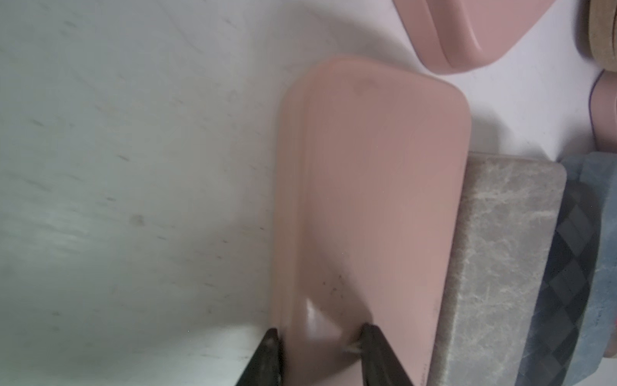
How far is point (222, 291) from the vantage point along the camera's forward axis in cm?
9.7

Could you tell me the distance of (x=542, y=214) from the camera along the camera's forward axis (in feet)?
0.373

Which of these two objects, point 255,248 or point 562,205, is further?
point 562,205

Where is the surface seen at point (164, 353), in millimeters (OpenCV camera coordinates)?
(-50, 53, 94)

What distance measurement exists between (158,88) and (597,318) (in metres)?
0.274

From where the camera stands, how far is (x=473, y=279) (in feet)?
0.337

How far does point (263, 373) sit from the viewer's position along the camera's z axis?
7.3 centimetres

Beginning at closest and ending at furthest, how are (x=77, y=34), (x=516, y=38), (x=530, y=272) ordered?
(x=77, y=34)
(x=516, y=38)
(x=530, y=272)

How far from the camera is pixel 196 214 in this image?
0.290ft

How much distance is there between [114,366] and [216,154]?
0.074m

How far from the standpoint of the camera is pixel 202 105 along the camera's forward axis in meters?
0.082

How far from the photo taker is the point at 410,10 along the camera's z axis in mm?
94

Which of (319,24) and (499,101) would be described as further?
(499,101)

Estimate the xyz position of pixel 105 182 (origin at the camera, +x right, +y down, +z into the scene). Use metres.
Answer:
(-0.058, -0.003, 0.078)

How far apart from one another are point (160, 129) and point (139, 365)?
0.246 feet

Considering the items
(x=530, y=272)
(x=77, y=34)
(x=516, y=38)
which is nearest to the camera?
(x=77, y=34)

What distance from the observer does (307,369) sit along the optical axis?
81mm

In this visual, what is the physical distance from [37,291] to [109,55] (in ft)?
0.212

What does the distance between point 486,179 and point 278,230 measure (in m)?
0.081

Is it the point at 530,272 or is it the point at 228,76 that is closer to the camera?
the point at 228,76

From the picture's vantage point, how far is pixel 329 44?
0.091 meters

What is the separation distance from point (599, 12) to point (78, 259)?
0.848 feet

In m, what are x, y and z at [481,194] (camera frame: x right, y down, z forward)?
(0.067, 0.001, 0.095)
